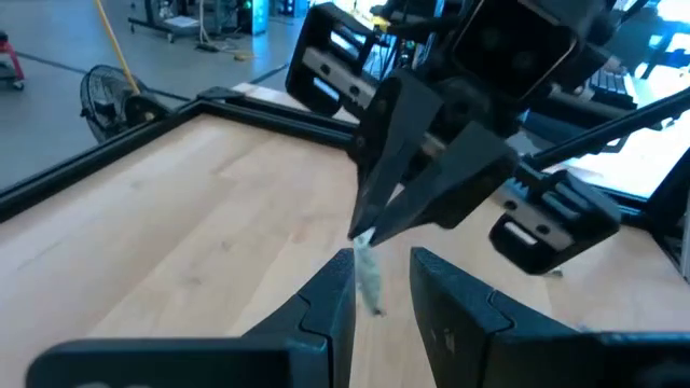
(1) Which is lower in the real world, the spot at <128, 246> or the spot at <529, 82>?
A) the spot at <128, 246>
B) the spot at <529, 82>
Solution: A) the spot at <128, 246>
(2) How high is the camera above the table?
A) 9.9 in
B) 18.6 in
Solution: A) 9.9 in
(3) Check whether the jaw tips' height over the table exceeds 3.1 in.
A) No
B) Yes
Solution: B) Yes
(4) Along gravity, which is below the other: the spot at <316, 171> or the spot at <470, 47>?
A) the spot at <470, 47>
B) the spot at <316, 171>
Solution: B) the spot at <316, 171>
